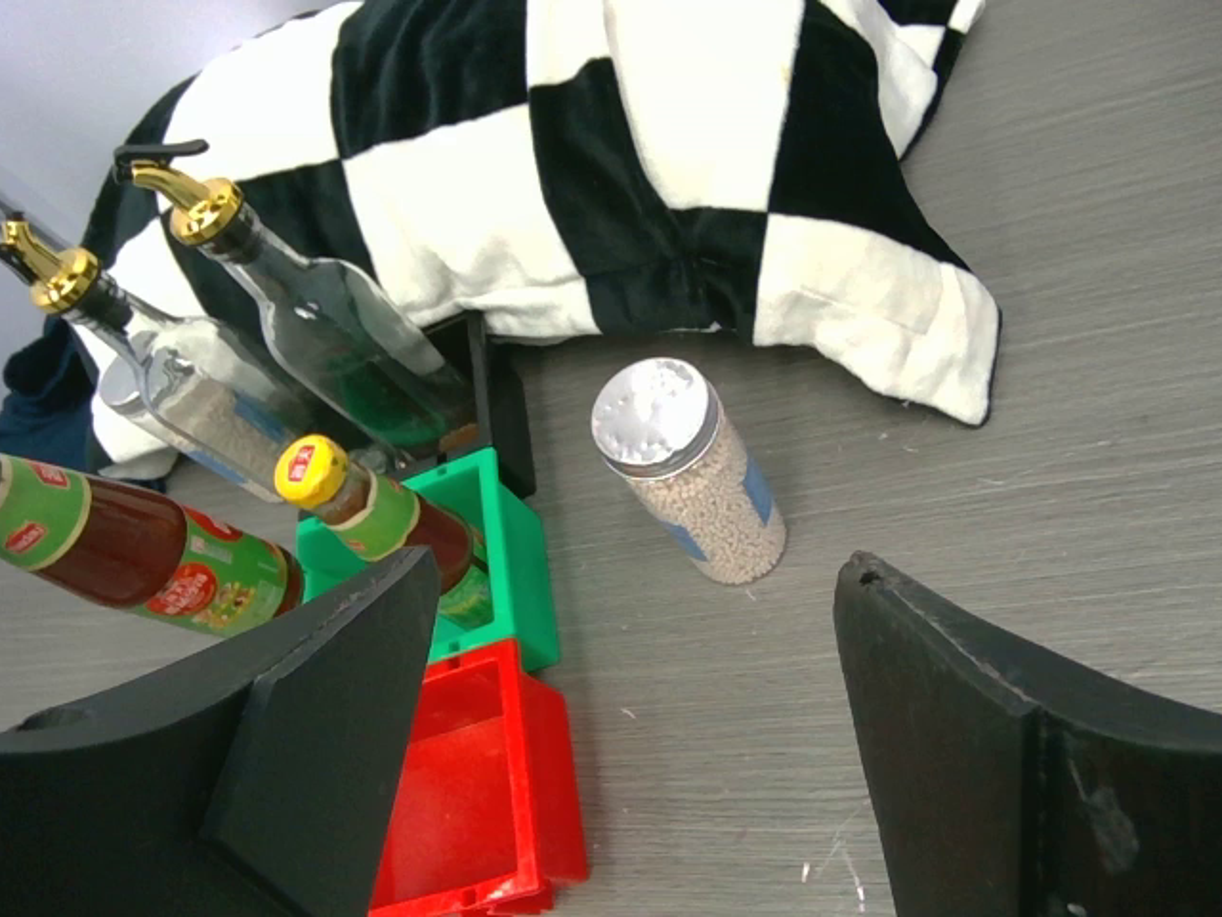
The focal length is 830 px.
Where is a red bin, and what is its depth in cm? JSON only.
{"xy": [484, 839], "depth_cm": 45.6}
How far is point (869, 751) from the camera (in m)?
0.128
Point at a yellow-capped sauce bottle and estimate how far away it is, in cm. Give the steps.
Location: (96, 533)
Opposite edges: (108, 607), (147, 491)
Size in pixels = sqrt((147 - 108)**2 + (607 - 491)**2) = 122 px
Physical size ~ 5.0 cm
Distance from the camera = focal length * physical size / size in pixels = 830 * 5.0 / 122 = 34.0 cm
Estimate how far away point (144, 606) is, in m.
0.351
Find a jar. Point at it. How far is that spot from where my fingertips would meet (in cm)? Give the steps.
Where the fingertips would meet: at (628, 569), depth ~ 14.9 cm
Jar: at (669, 440), depth ~ 35.6 cm
Ahead = object depth - fingertip depth = 35.6 - 14.9 = 20.7 cm
Right of the fingertips ~ 1.3 cm
Down from the fingertips ~ -3.0 cm
Straight-line distance = sqrt(ahead**2 + right**2 + down**2) = sqrt(20.7**2 + 1.3**2 + (-3.0)**2) = 21.0 cm
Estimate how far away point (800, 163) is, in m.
0.423
